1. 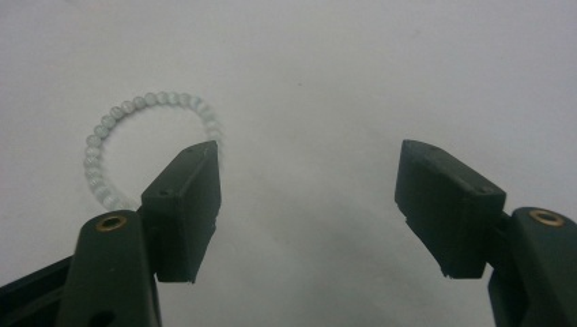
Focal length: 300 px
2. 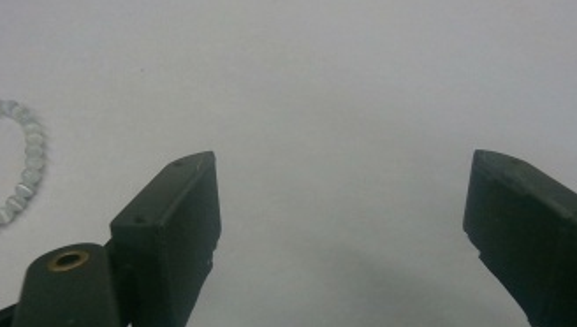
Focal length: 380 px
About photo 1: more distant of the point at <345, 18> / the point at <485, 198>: The point at <345, 18>
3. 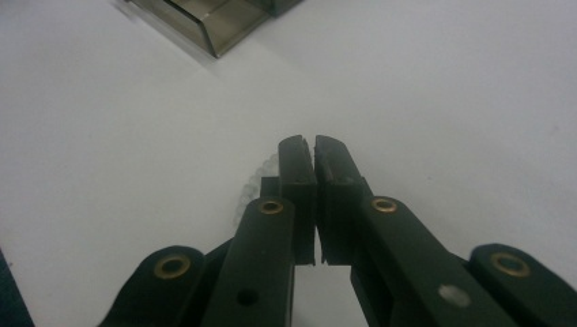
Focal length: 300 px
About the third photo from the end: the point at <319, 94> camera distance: 156 mm
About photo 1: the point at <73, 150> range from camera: 135 mm
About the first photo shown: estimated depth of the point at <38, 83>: 151 mm
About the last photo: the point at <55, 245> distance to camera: 154 mm
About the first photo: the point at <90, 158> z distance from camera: 132 mm
